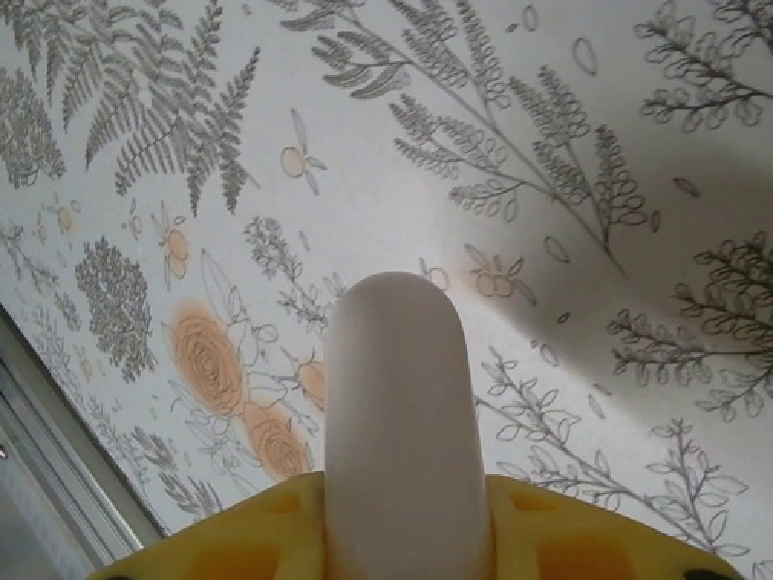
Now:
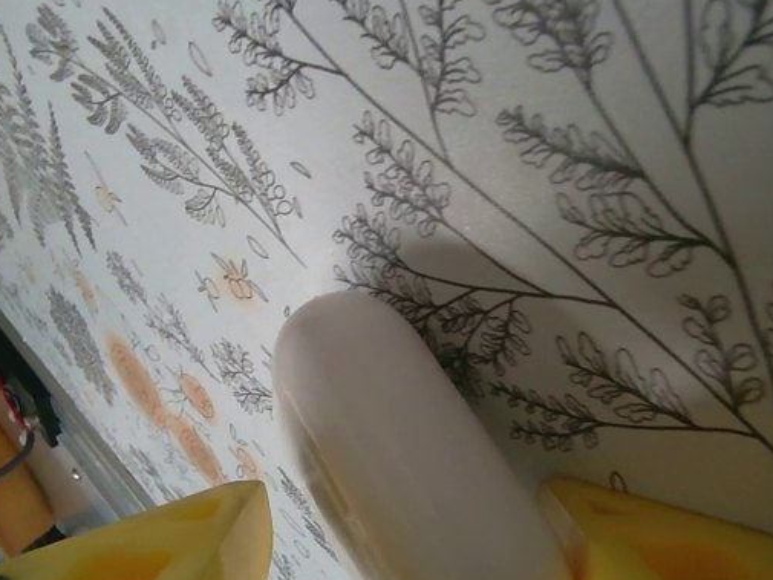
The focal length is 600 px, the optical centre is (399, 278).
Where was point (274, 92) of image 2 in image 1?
[693, 110]
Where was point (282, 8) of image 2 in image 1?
[760, 37]
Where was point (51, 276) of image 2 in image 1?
[112, 228]
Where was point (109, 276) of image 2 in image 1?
[240, 242]
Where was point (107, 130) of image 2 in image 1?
[356, 95]
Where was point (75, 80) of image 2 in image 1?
[331, 35]
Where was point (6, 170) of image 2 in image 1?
[107, 103]
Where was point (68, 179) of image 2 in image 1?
[232, 132]
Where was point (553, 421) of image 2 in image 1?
out of view
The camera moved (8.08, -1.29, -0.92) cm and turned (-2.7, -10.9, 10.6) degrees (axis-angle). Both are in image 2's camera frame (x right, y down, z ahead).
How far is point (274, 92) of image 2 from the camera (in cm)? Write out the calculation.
Match in image 1: (693, 110)
Lens distortion: small
Without the rotation = (693, 110) rotated by (2.7, 10.9, -10.6) degrees = (812, -13)
Shift in x = 812 − 274 = 538 px
Pixels from centre = 812 − 399 = 413 px
Depth = (focal length × move right − pixels from centre × move ahead) / shift = (600 × 8.08 − 413 × (-0.92)) / 538 = (4848 − (-379.96)) / 538 = 5227.96 / 538 = 9.7 cm
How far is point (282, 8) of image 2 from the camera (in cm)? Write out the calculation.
Match in image 1: (760, 37)
Lens distortion: small
Without the rotation = (760, 37) rotated by (2.7, 10.9, -10.6) degrees = (883, -120)
Shift in x = 883 − 282 = 601 px
Pixels from centre = 883 − 399 = 484 px
Depth = (focal length × move right − pixels from centre × move ahead) / shift = (600 × 8.08 − 484 × (-0.92)) / 601 = (4848 − (-445.28)) / 601 = 5293.28 / 601 = 8.8 cm
